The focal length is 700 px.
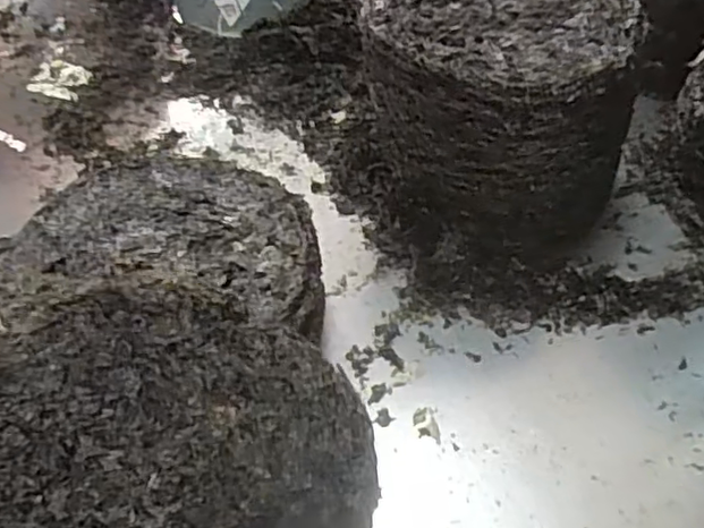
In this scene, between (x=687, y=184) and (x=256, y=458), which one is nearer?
(x=256, y=458)

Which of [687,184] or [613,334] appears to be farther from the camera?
[687,184]

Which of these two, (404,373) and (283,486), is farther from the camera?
(404,373)

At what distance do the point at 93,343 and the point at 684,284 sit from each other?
0.450 meters

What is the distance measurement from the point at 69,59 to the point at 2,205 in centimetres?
21.8

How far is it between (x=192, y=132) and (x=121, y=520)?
447 millimetres

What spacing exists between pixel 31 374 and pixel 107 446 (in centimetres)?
4.6

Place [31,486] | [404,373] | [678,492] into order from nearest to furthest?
[31,486], [678,492], [404,373]

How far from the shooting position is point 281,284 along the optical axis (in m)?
0.475

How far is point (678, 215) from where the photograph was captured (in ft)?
1.986

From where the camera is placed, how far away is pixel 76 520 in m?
0.311

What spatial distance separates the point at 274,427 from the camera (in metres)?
0.346

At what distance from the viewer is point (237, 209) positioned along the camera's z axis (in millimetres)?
519

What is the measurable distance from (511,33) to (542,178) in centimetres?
10.4

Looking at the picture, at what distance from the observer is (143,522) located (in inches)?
12.47

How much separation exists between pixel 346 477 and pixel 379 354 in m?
0.183

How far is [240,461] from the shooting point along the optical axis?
33.7 centimetres

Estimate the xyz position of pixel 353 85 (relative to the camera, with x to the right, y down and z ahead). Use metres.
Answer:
(0.002, -0.182, 0.716)

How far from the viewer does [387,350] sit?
0.529 meters

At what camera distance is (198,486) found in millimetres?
327

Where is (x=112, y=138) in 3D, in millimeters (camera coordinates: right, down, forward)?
(-226, -120, 684)

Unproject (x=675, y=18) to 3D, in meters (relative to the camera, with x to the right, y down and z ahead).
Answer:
(0.312, -0.237, 0.655)

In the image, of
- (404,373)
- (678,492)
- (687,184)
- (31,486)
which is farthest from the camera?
(687,184)
